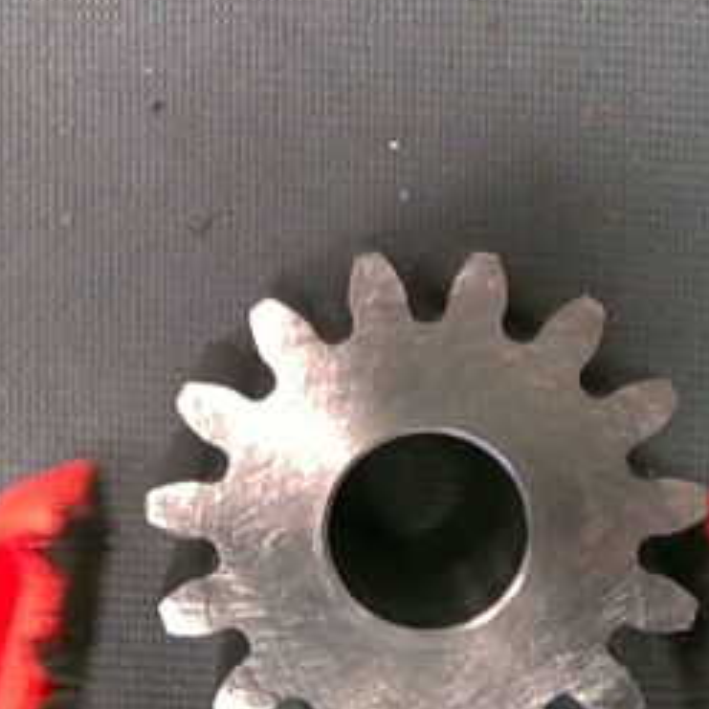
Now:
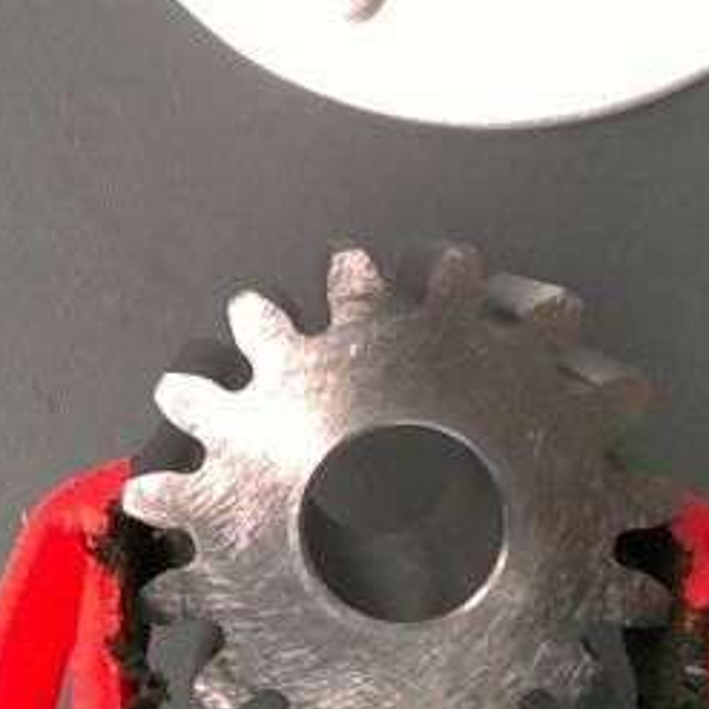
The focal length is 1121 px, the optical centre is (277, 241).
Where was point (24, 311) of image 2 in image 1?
out of view
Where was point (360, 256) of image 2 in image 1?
moved
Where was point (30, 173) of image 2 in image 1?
out of view
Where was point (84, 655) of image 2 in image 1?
on the gripper
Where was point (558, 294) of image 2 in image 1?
moved
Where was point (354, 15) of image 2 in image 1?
out of view
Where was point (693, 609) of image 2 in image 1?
on the gripper
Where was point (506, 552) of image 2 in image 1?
moved
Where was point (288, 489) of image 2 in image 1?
moved
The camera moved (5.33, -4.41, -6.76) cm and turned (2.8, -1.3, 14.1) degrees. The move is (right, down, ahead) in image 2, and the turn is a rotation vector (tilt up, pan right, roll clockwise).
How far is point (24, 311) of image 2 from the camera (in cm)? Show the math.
In image 1: out of view, so can't triangulate
Depth ≈ 17.3 cm
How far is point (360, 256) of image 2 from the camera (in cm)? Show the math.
In image 1: it moved, so can't triangulate
Depth ≈ 8.2 cm
